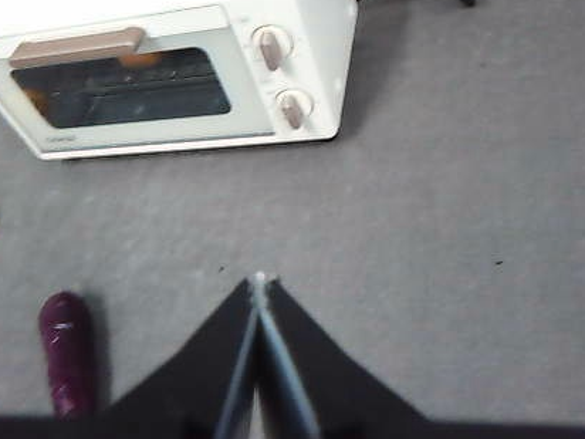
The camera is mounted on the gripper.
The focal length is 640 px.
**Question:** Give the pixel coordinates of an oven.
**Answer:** (171, 30)

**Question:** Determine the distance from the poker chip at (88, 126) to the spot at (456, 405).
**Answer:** not in the image

